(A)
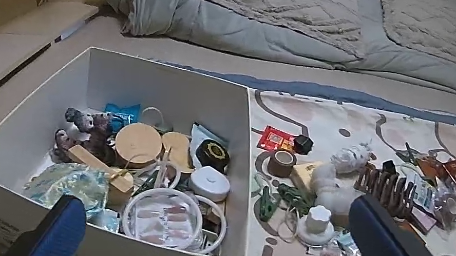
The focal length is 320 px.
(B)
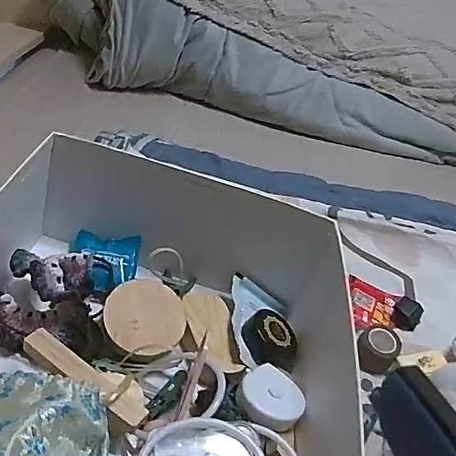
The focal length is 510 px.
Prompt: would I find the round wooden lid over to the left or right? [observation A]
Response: Left.

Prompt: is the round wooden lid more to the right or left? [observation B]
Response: Left.

